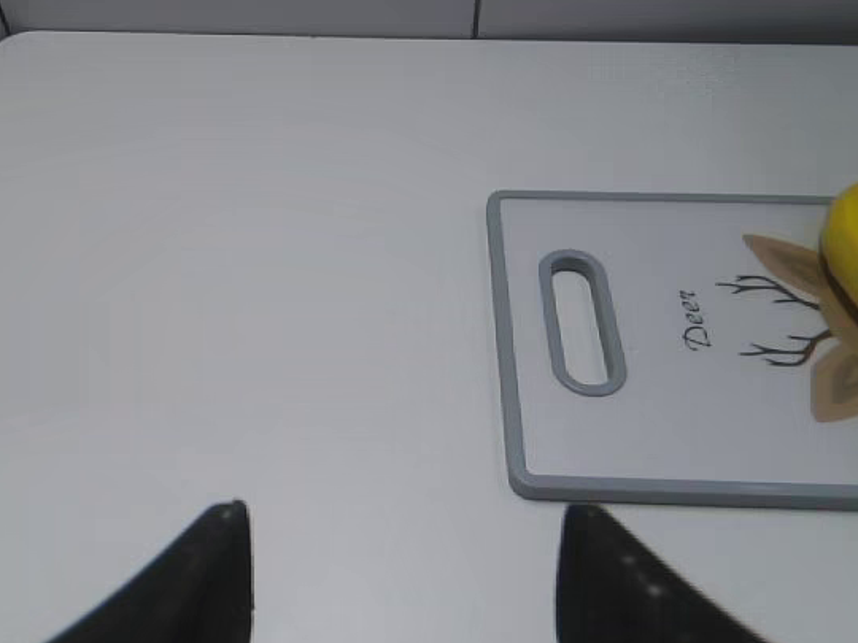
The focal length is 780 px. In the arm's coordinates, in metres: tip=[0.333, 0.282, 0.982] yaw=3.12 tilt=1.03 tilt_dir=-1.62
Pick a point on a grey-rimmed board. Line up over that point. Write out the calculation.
Grey-rimmed board: at (760, 410)
Going straight down, the gripper lands: below the picture
Error right in the picture ≈ 0.199 m
Error up in the picture ≈ 0.182 m
Picture right, in the arm's axes = (cos(yaw), sin(yaw)) = (cos(3.12), sin(3.12)) = (-1.000, 0.022)
Picture up, in the arm's axes = (-sin(yaw), cos(yaw)) = (-0.022, -1.000)
Move = error right × picture right + error up × picture up = 0.199 × (-1.000, 0.022) + 0.182 × (-0.022, -1.000) = (-0.203, -0.178) m
Target = tip + move = (0.333, 0.282) + (-0.203, -0.178) = (0.130, 0.104) m
Length of the move = √((-0.203)² + (-0.178)²) = 0.270 m
Lined up already (within 0.02 m)? 0.270 ≥ 0.02, so no
